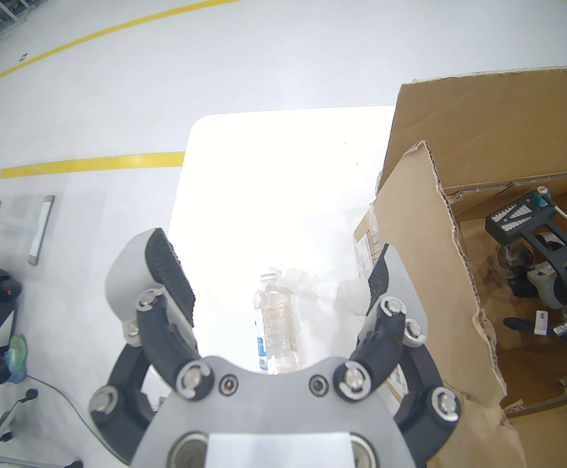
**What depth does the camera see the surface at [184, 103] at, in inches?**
52.6

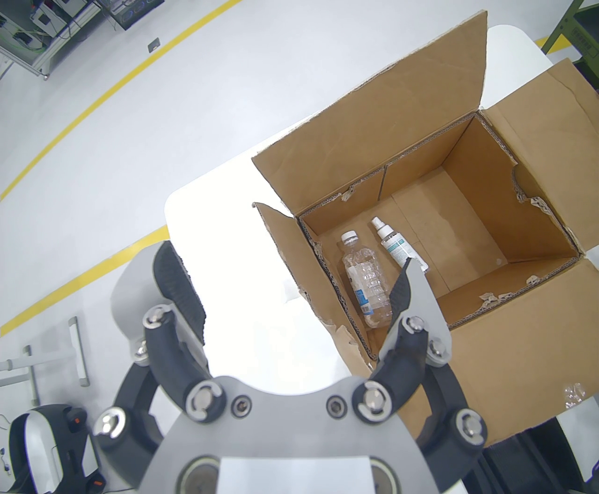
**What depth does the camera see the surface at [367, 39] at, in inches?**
46.8

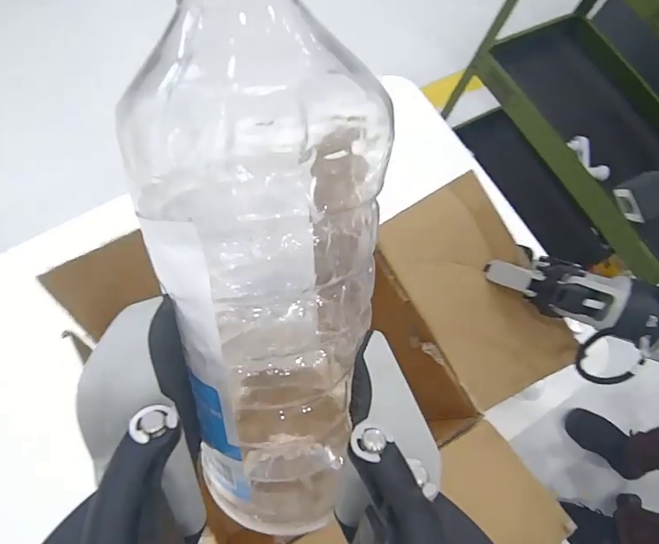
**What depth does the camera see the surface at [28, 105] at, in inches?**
52.2

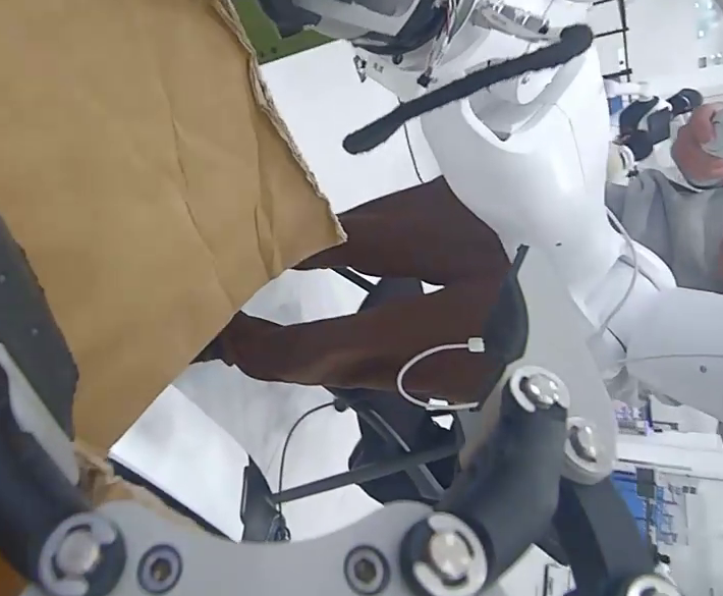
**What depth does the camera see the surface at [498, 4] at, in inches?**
8.4

